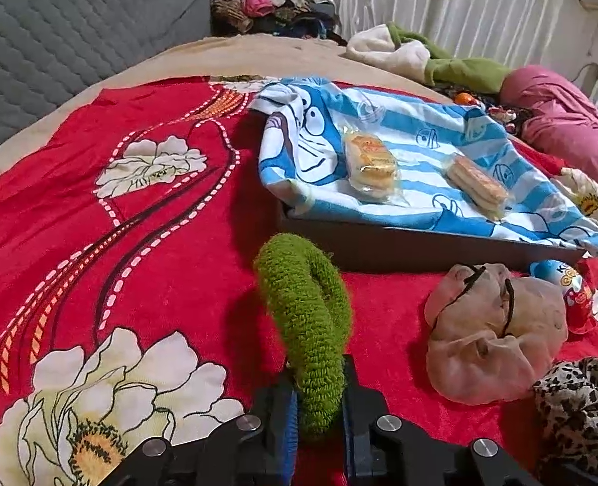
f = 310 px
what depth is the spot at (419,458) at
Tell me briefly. I'd estimate 5.7 cm.
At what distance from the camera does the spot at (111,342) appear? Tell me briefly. 11.9 cm, roughly.
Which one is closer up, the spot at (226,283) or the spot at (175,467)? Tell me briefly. The nearer one is the spot at (175,467).
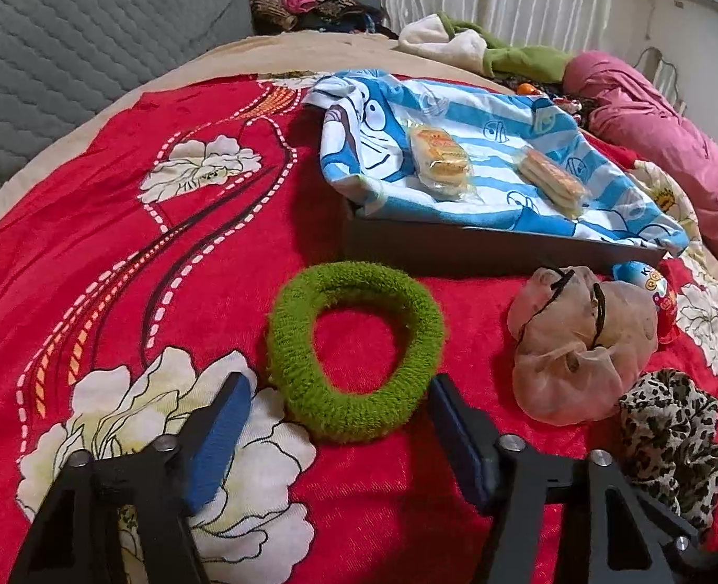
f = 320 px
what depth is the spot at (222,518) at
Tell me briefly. I'd estimate 8.0 cm.
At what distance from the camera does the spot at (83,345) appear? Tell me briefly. 10.5 cm, roughly.
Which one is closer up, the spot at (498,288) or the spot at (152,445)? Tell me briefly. The nearer one is the spot at (152,445).
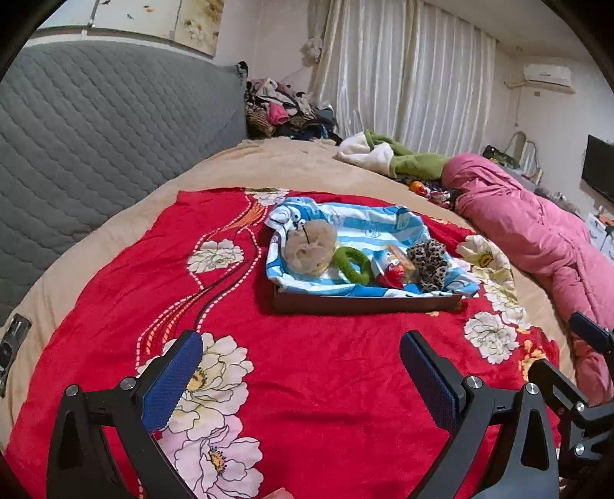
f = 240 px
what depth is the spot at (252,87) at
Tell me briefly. I'd estimate 161.4 cm.
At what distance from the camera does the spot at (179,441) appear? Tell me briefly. 14.4 cm, roughly.
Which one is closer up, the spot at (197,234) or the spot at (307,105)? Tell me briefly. The nearer one is the spot at (197,234).
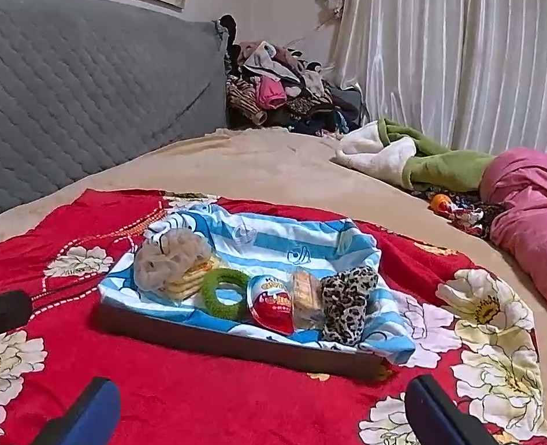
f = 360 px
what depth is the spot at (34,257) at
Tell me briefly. I'd estimate 42.8 cm.
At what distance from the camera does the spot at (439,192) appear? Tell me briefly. 94.0 cm, roughly.
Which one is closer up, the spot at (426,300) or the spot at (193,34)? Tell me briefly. The nearer one is the spot at (426,300).
